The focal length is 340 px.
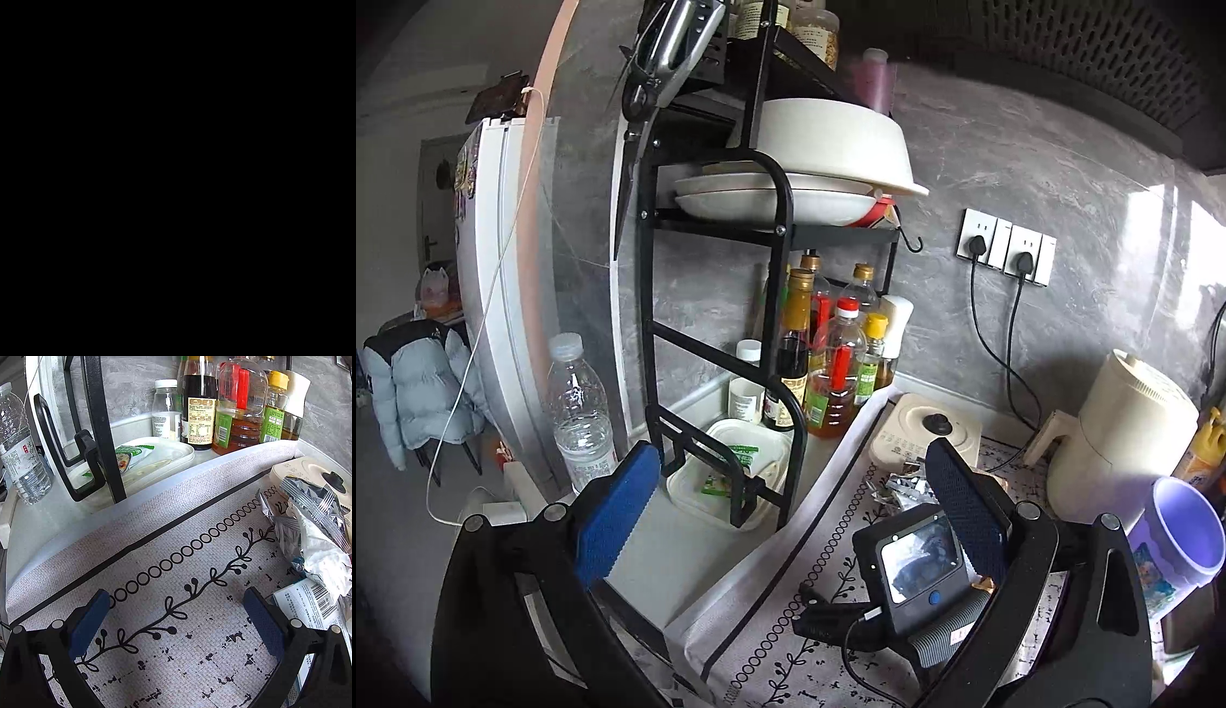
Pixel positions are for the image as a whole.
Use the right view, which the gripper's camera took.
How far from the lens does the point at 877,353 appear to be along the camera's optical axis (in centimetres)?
54.2

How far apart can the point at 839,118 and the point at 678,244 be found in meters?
0.235

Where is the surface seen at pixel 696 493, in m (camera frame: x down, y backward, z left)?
(0.171, -0.362, 0.111)

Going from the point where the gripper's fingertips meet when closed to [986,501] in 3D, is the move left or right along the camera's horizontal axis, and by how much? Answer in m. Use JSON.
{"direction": "right", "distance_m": 0.053}

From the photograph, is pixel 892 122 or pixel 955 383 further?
pixel 955 383

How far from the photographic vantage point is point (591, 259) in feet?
1.030

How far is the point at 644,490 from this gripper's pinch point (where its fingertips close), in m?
0.060

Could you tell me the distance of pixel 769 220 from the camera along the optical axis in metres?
0.247

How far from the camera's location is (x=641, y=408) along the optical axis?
1.302ft

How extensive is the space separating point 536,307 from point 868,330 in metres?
0.664

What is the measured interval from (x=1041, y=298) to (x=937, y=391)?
275mm

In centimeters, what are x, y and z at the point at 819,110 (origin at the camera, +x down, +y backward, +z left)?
(-19.2, -22.1, -2.4)

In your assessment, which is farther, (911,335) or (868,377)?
(911,335)

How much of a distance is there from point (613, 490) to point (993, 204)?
2.033 feet

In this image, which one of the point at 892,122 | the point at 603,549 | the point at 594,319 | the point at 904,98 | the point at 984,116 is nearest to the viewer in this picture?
the point at 603,549

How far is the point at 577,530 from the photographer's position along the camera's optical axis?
0.061 m

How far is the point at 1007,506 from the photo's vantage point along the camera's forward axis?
70 mm

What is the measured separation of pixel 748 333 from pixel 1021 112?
645mm

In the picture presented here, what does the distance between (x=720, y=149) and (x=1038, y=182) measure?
0.524 meters

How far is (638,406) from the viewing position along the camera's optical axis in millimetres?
394

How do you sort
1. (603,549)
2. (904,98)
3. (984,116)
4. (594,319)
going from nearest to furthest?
(603,549), (594,319), (984,116), (904,98)

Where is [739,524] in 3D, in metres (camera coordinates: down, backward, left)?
(0.184, -0.314, 0.053)

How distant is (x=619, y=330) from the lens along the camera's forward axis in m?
0.335

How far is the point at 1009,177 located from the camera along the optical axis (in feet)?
1.395

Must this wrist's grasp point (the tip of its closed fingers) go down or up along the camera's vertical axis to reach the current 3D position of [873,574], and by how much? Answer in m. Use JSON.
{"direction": "down", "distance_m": 0.124}

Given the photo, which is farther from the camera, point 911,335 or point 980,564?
point 911,335

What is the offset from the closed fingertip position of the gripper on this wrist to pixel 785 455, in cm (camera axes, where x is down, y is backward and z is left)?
(11.6, -32.6, 0.5)
